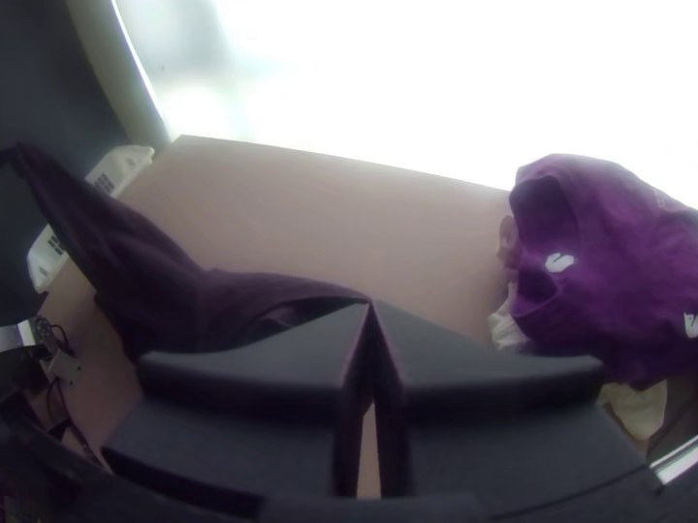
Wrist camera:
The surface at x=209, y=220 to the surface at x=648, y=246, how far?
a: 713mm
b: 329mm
a
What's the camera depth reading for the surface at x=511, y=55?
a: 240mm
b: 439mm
b
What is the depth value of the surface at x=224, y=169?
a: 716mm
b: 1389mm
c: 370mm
a
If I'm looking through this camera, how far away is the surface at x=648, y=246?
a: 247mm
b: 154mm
a
